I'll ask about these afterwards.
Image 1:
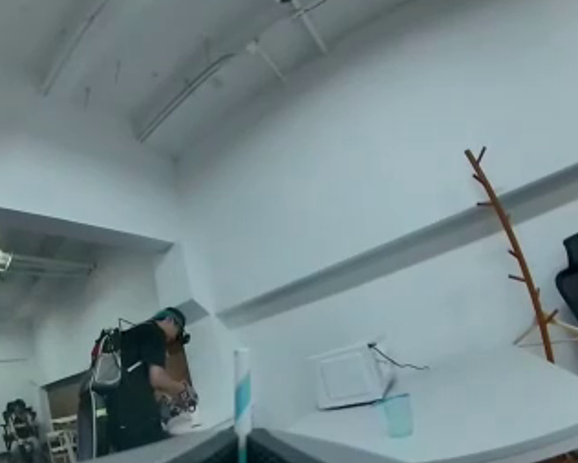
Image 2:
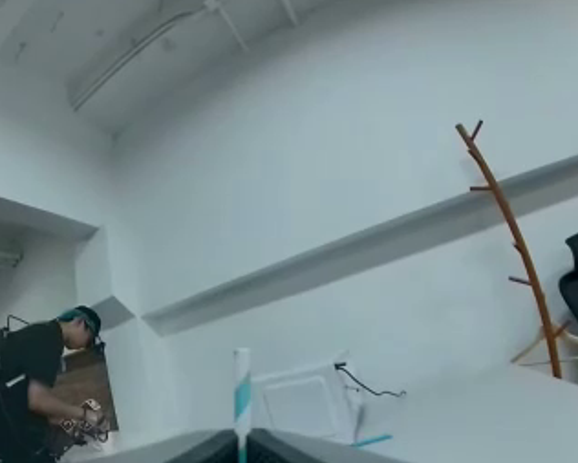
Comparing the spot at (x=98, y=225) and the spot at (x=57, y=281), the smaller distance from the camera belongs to the spot at (x=98, y=225).
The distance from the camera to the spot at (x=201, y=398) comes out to 4ft.
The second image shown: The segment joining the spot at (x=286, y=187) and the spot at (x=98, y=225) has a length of 4ft.
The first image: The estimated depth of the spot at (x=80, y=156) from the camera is 5ft.
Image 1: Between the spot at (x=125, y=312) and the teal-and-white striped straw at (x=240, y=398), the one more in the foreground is the teal-and-white striped straw at (x=240, y=398).
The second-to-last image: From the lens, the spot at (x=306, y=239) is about 6ft away.
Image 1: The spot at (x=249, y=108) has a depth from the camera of 8ft.
